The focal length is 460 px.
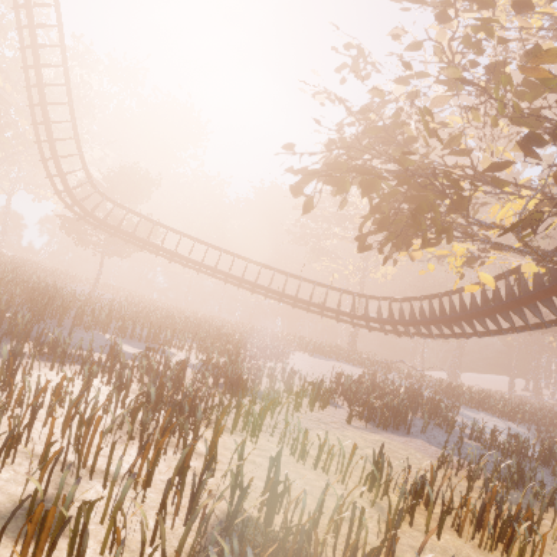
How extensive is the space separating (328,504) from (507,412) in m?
31.3

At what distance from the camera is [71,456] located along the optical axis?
858 centimetres

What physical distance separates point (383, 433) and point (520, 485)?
470 cm

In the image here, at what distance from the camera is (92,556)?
597 cm

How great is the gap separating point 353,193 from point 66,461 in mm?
42336

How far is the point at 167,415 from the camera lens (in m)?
9.92

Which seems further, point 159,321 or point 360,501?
point 159,321

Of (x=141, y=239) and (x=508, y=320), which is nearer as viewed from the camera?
(x=508, y=320)

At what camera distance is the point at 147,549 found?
647 centimetres

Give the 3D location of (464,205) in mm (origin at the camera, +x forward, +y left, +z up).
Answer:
(11189, -4380, 1727)

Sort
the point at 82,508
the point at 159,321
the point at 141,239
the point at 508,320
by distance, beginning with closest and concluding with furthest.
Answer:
1. the point at 82,508
2. the point at 508,320
3. the point at 141,239
4. the point at 159,321

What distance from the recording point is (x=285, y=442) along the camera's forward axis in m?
13.3

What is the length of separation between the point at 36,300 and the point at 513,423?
3200 centimetres

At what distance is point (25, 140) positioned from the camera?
40760 mm

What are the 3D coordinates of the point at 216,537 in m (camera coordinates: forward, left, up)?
(5.90, 0.82, -3.39)

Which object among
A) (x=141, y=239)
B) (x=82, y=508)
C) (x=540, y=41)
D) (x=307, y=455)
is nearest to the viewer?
(x=82, y=508)

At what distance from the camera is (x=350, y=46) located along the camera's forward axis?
1332 cm

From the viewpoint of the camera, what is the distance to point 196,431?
11.0 meters

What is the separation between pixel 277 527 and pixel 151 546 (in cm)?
255

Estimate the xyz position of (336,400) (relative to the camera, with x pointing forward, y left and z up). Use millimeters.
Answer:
(21991, -2698, -5877)

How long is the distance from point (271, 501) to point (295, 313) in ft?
210

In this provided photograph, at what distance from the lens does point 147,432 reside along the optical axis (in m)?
10.9

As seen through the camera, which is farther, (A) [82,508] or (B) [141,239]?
(B) [141,239]
